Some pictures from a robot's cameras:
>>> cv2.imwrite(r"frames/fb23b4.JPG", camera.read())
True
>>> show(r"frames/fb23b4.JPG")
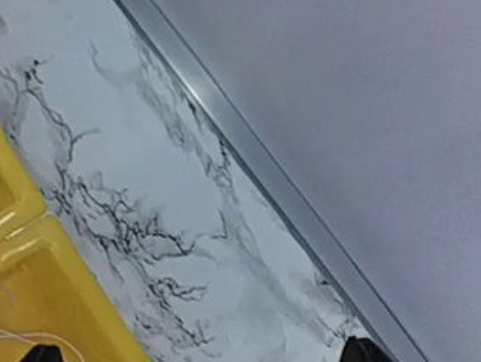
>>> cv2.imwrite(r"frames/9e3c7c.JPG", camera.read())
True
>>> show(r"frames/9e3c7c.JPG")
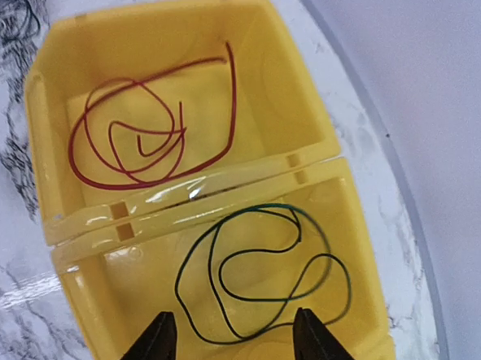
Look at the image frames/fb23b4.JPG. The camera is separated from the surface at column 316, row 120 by 32.7 cm.
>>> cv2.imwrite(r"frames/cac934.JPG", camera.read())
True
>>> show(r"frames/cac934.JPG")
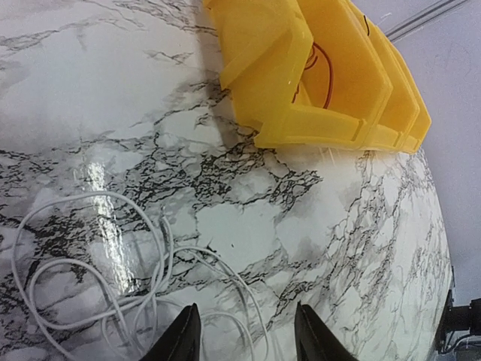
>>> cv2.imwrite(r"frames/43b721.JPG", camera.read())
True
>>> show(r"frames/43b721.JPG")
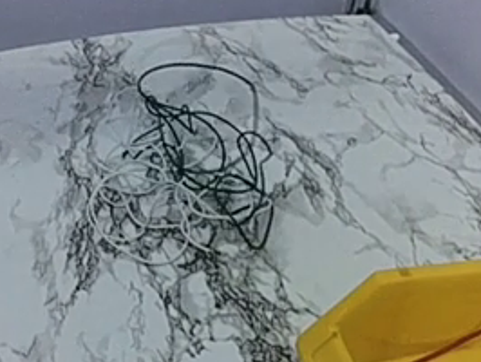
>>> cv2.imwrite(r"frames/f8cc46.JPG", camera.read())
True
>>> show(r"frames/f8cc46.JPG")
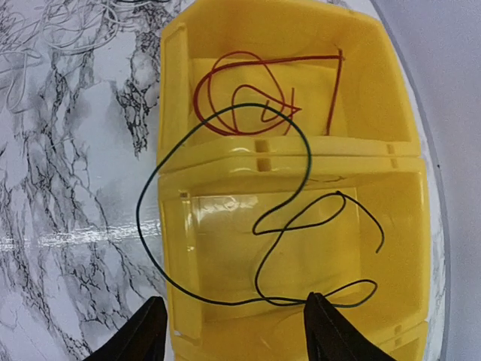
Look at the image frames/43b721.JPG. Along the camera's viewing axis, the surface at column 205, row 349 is 37.3 cm out.
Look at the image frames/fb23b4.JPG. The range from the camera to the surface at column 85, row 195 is 29.1 cm.
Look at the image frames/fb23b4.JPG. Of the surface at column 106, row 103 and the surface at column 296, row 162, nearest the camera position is the surface at column 106, row 103.
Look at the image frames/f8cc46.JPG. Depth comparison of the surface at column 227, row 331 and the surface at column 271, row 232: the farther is the surface at column 271, row 232.
